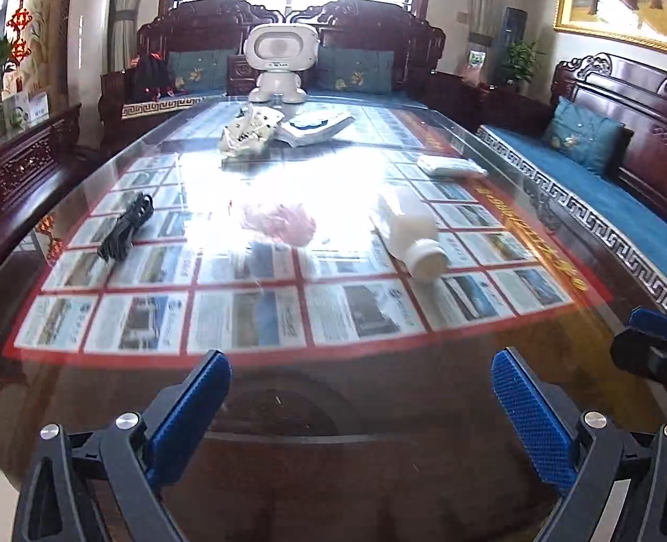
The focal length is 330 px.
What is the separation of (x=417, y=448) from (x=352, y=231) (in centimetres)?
26.2

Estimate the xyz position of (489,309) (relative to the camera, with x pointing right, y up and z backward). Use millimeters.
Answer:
(156, -39, -298)

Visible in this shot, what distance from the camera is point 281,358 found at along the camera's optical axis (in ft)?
0.789

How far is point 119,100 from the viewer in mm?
1415

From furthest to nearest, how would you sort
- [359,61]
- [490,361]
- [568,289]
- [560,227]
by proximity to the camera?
1. [359,61]
2. [560,227]
3. [568,289]
4. [490,361]

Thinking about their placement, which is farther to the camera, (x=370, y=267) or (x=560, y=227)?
(x=560, y=227)

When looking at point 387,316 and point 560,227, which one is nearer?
point 387,316

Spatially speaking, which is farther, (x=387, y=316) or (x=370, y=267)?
(x=370, y=267)

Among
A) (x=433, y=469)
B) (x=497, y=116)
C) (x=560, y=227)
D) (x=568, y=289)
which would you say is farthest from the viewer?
(x=497, y=116)

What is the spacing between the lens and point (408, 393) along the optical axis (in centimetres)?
22.4

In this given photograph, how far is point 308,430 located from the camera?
7.75 inches

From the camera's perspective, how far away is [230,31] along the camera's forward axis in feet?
5.508

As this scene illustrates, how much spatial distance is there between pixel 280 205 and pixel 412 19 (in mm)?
2240

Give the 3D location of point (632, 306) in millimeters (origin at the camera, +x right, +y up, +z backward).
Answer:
(412, -54, -307)

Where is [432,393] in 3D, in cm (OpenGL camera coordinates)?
(7.3, -9.2, -22.4)

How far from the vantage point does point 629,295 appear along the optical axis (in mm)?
327

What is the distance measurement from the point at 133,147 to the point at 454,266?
28.11 inches

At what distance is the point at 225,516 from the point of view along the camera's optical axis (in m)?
0.144

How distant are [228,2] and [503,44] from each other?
1925 mm

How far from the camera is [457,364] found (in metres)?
0.245

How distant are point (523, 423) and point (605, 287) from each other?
1.361ft

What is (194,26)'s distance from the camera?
1.615 meters

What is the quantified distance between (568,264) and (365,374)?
1.145 feet
